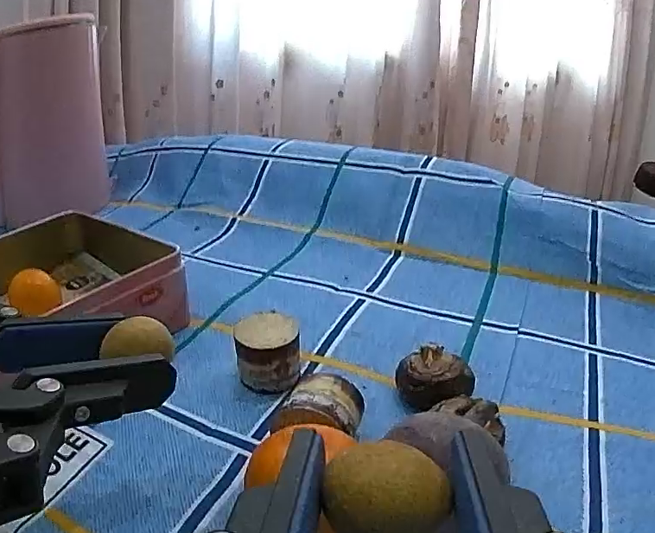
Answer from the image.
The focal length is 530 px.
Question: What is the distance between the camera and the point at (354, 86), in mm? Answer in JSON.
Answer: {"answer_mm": 1361}

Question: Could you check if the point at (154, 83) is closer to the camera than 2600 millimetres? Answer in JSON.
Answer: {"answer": true}

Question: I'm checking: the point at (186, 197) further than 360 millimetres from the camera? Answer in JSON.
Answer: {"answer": true}

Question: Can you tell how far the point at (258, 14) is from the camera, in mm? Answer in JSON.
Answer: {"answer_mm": 1156}

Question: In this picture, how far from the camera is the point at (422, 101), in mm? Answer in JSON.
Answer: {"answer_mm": 1435}

